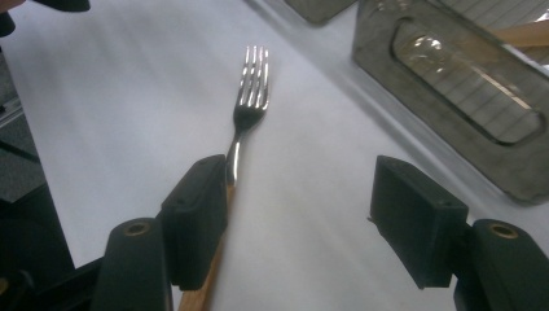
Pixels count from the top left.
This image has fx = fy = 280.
Measured from the camera, the surface at (61, 17) is 11 inches away.
The surface at (100, 40) has a depth from the camera of 10 inches.
Seen from the camera, of the surface at (66, 160) and the surface at (544, 185) the further one is the surface at (66, 160).
